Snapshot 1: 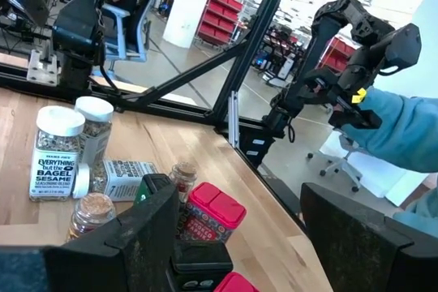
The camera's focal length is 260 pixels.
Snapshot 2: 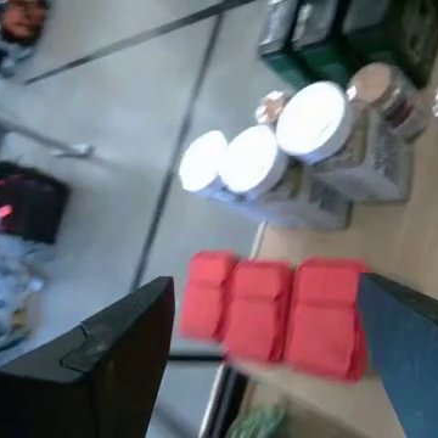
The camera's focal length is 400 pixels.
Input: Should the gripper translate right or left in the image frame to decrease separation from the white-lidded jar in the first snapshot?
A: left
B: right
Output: A
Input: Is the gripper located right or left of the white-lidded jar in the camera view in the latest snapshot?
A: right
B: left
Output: B
